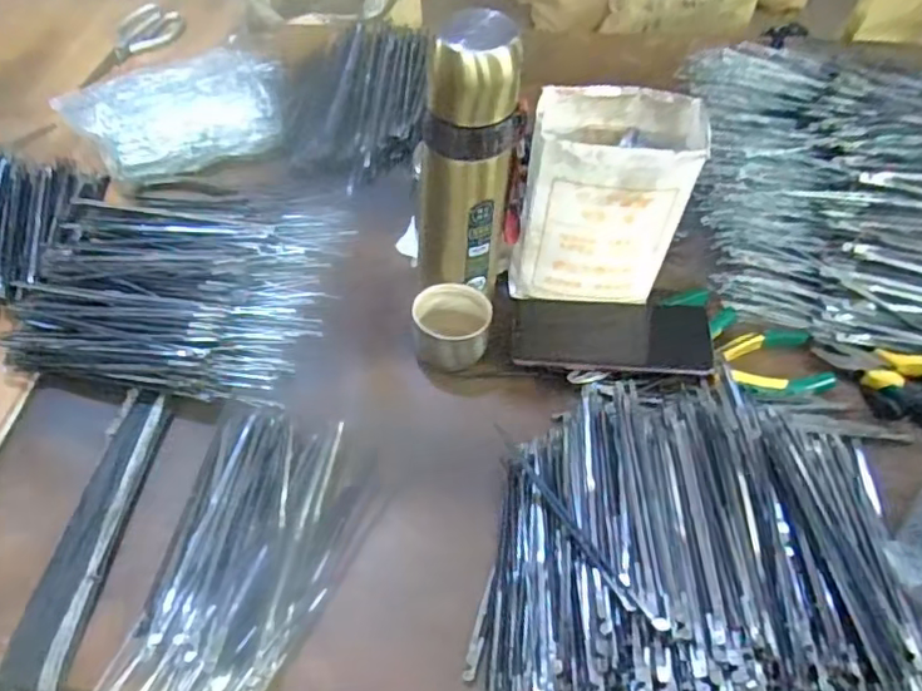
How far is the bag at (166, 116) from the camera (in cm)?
79.5
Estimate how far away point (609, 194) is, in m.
0.528
